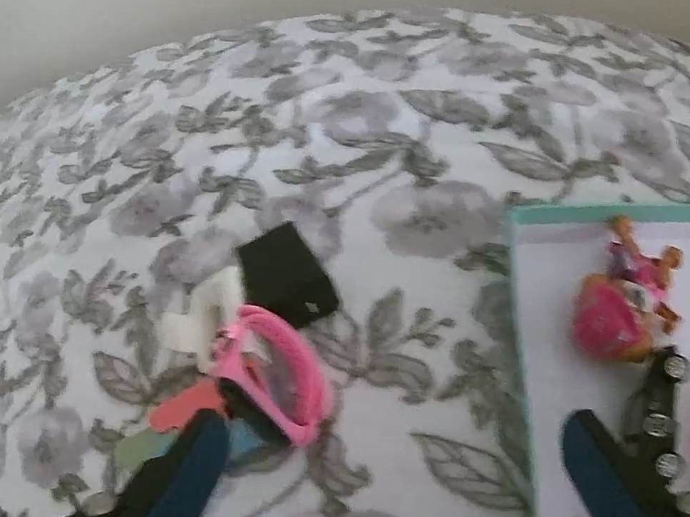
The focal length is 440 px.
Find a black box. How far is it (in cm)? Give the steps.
Location: (288, 277)
Opposite edges: (246, 302), (319, 261)
Apparent size = √((319 − 246)² + (302 − 261)²) = 84 px
Real size ≈ 4.2 cm
Distance = focal length × real size / apparent size = 440 × 4.2 / 84 = 22.0 cm
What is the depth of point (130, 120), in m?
0.37
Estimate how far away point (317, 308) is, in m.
0.23
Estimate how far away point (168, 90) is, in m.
0.38
